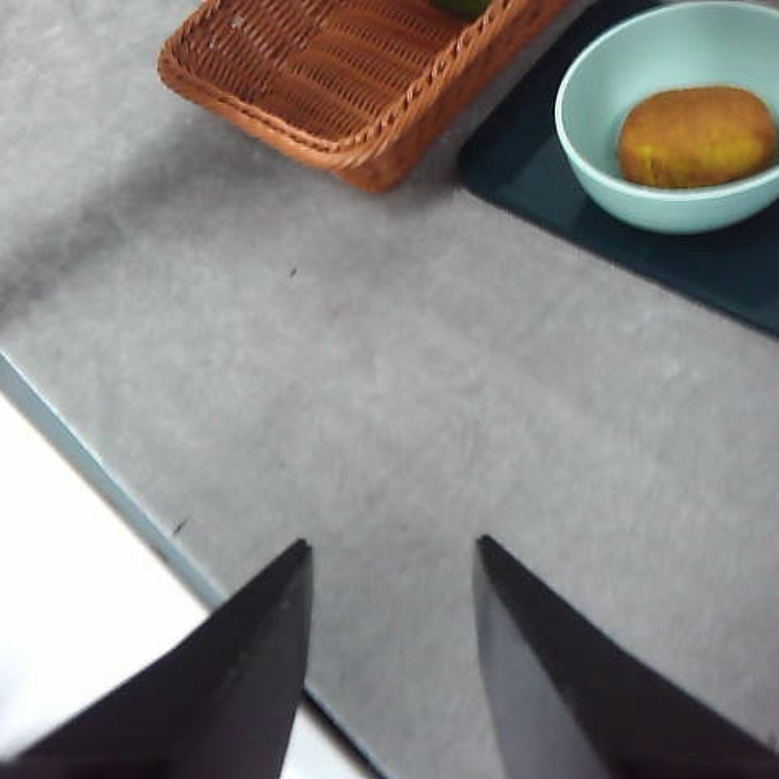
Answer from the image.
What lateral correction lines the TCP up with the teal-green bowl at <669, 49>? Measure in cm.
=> My estimate is 14cm to the right.
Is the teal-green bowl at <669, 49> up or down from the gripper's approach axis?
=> In gripper coordinates, pointing straight at the teal-green bowl at <669, 49> requires the gripper to move up.
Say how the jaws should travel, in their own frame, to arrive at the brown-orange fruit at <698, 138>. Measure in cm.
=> It's 14cm to the right, 6cm up and 25cm forward in the gripper's frame.
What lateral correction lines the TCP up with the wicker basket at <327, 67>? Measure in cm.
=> My estimate is 4cm to the left.
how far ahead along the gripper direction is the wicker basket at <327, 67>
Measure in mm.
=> Roughly 430mm.
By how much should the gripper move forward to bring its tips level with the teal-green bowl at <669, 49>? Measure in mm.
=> About 300mm along the axis.
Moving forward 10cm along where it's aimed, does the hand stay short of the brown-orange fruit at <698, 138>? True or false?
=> True.
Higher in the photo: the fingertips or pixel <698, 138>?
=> In the photo, pixel <698, 138> appears higher than the fingertips.
